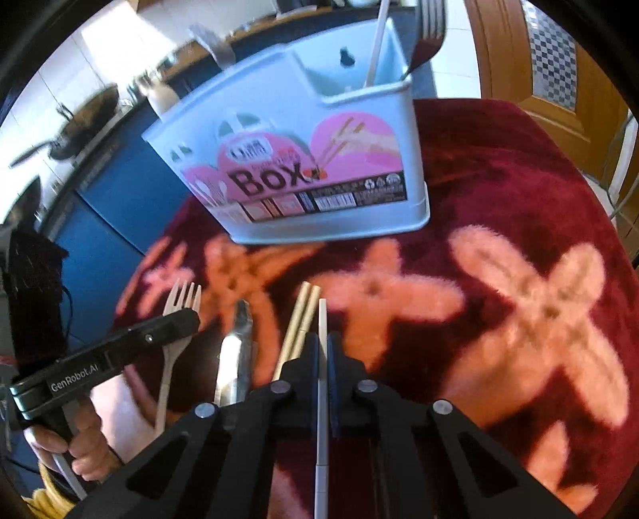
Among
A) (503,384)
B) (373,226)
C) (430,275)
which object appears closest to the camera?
(503,384)

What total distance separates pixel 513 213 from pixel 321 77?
0.174m

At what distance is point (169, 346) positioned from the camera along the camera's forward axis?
0.153 m

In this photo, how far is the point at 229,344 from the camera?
15.1 cm

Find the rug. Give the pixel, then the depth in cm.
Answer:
(498, 180), 16.0 cm

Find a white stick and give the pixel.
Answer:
[377, 43]

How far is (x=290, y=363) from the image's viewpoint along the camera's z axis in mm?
95

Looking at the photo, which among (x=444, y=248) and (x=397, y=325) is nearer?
(x=397, y=325)

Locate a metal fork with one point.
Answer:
[429,23]

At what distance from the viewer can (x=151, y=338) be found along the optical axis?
0.125 metres

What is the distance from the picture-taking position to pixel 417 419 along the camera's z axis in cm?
6.4

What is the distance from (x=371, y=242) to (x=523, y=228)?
0.394 feet

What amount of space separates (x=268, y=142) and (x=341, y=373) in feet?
0.410

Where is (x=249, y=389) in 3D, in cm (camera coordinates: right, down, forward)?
(-4.4, 7.0, 13.8)

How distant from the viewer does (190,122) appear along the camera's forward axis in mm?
115

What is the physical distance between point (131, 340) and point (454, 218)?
230 mm

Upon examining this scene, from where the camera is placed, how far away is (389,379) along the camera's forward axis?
0.115m

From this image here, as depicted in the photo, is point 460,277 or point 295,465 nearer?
point 295,465

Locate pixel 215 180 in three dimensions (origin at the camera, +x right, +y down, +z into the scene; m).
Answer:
(-0.077, -0.071, 0.158)

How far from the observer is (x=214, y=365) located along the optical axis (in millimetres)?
157
